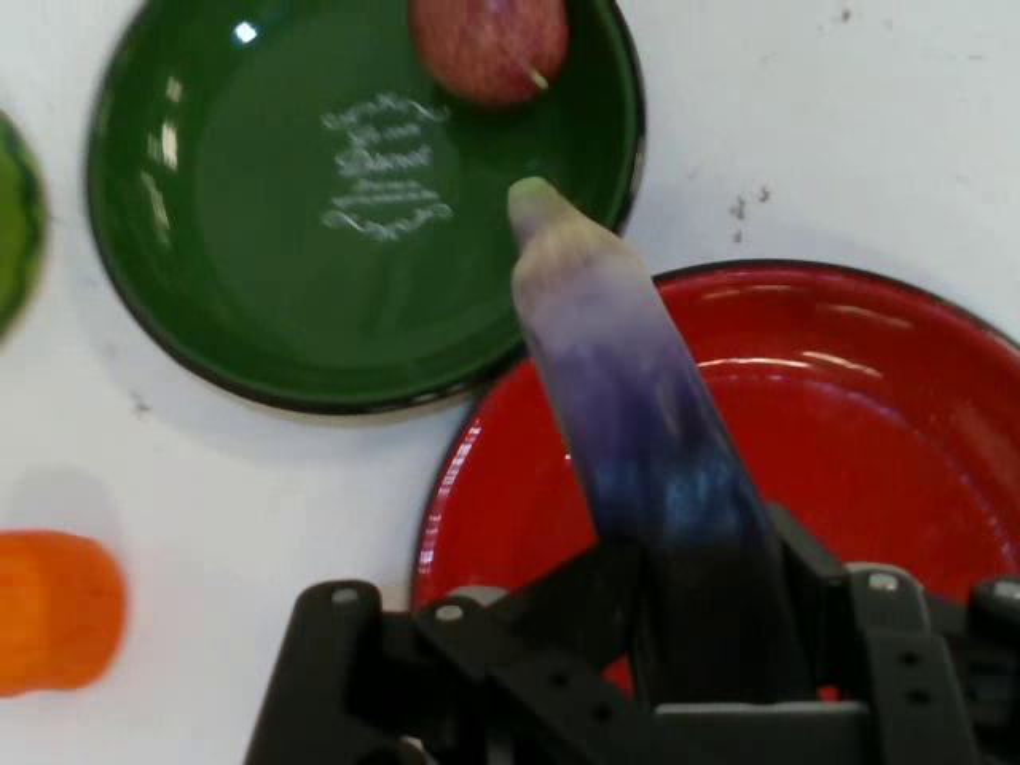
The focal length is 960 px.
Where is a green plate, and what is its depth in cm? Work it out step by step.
Position in the image: (319, 289)
Opposite edges: (88, 207), (630, 207)
Apparent size = 630 − 88 = 542 px
Real size ≈ 21.4 cm
Distance from the camera = focal length × real size / apparent size = 960 × 21.4 / 542 = 37.9 cm
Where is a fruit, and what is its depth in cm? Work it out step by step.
Position in the image: (486, 45)
Opposite edges: (419, 53), (564, 53)
Apparent size = 564 − 419 = 145 px
Real size ≈ 5.6 cm
Distance from the camera = focal length × real size / apparent size = 960 × 5.6 / 145 = 37.1 cm
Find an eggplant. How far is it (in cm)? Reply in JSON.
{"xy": [639, 432], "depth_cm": 17.2}
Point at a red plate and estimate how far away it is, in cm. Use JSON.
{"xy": [891, 432], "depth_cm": 35.2}
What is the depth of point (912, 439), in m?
0.350
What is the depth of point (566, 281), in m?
0.194
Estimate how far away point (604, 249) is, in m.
0.200
